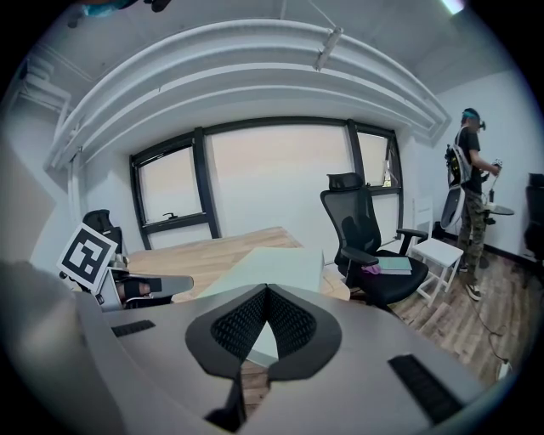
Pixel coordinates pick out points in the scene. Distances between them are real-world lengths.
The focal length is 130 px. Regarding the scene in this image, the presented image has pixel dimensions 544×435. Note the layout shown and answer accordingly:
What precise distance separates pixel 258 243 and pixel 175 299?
1.475ft

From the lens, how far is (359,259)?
519mm

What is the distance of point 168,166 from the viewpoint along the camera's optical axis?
102.3 cm

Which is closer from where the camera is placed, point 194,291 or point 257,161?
point 194,291

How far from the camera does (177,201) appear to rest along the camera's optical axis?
110.5 cm

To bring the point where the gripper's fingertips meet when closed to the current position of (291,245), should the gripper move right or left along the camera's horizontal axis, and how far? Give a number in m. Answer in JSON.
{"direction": "right", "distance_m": 0.108}

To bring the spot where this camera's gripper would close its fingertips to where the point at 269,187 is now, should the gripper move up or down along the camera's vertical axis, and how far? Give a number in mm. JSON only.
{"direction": "up", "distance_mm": 364}

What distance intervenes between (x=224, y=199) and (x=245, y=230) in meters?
0.36

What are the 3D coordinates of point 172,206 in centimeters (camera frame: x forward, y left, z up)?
(110.5, 98.3, 14.2)

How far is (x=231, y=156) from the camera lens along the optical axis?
1113 millimetres

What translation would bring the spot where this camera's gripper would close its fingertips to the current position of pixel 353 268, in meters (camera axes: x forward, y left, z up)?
(0.496, -0.455, -0.206)

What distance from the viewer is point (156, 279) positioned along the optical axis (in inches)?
4.94

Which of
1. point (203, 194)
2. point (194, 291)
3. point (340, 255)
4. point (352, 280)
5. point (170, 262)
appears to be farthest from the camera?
point (203, 194)

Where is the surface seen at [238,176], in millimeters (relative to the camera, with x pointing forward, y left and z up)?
(1152, 299, 411)

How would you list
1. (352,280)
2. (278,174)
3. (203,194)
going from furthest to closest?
(278,174), (203,194), (352,280)

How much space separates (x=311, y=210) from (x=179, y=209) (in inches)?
52.31

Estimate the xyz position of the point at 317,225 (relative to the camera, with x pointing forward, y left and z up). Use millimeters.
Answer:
(1315, -499, -58)

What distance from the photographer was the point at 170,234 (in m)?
1.13

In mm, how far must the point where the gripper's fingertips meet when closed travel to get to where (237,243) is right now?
643

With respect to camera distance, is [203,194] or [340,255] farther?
[203,194]

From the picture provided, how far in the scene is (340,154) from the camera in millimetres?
1209

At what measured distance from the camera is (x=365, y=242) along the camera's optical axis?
856 mm

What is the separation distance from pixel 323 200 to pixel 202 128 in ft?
4.12

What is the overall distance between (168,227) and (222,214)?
577mm

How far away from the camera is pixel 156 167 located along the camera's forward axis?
1.00 metres

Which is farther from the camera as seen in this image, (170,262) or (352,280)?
(352,280)

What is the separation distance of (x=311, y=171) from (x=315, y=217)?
0.47 meters
